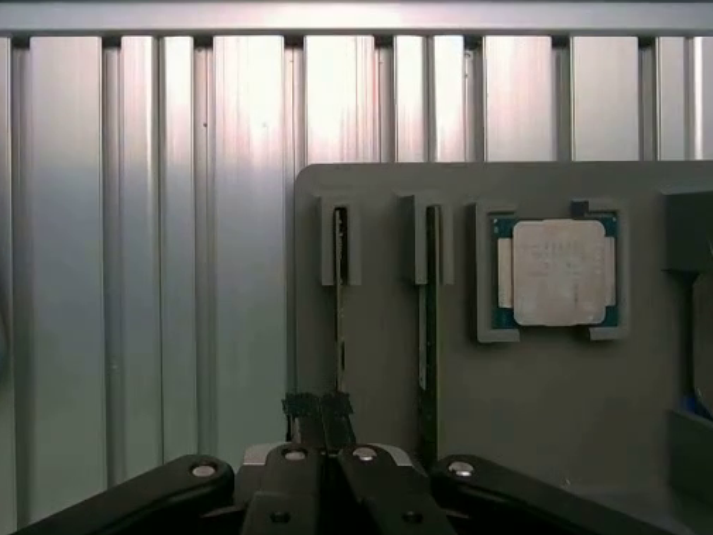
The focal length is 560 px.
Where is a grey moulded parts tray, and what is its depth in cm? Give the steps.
Position in the image: (572, 407)
Edges: (294, 357), (689, 357)
Size in pixels = 689 - 294 = 395 px
Real size ≈ 17.2 cm
Distance from the camera = focal length × real size / size in pixels = 560 × 17.2 / 395 = 24.4 cm
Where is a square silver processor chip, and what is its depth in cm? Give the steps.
Position in the image: (562, 273)
Edges: (560, 219), (563, 325)
Size in pixels = √((563 - 560)² + (325 - 219)²) = 106 px
Real size ≈ 4.3 cm
Distance from the camera = focal length × real size / size in pixels = 560 × 4.3 / 106 = 22.7 cm
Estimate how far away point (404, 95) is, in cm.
24.8
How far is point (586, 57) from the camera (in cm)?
24.8
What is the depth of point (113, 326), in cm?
24.4
